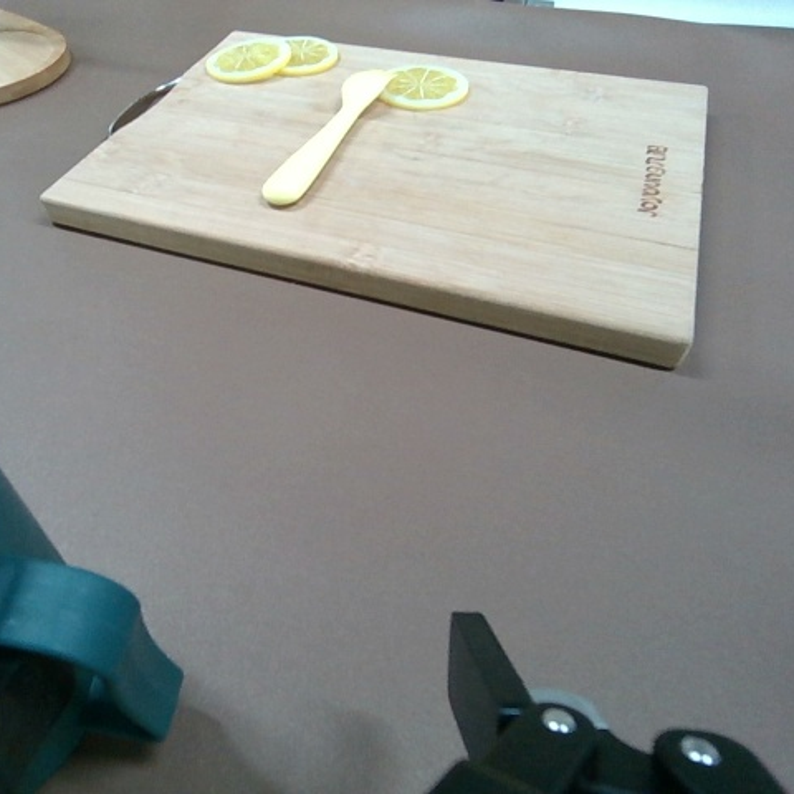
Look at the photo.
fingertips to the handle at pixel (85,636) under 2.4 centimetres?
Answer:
no
